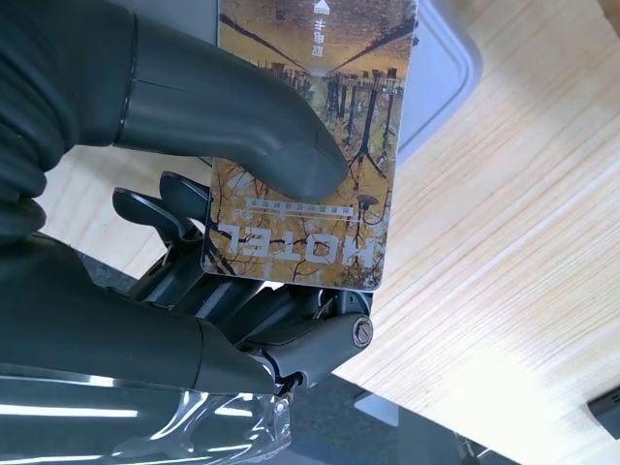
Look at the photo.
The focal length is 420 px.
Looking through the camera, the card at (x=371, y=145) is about 12 cm away.
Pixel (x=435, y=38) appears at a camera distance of 12 cm.
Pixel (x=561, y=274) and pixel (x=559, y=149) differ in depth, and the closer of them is pixel (x=559, y=149).
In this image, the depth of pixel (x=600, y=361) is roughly 28 cm.
